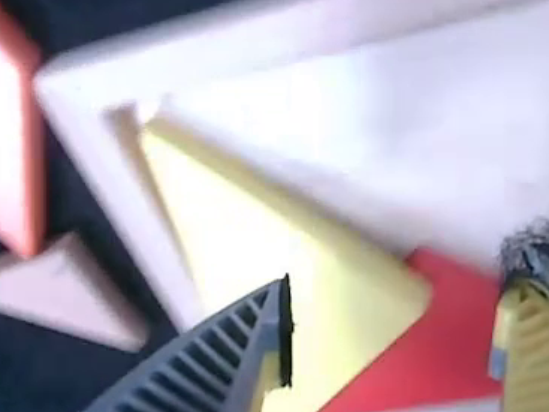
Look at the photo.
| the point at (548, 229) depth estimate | 5.4 inches |
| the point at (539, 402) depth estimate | 3.7 inches |
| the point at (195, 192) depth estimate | 5.5 inches |
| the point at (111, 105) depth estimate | 5.1 inches |
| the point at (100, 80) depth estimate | 5.0 inches |
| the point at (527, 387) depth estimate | 3.8 inches |
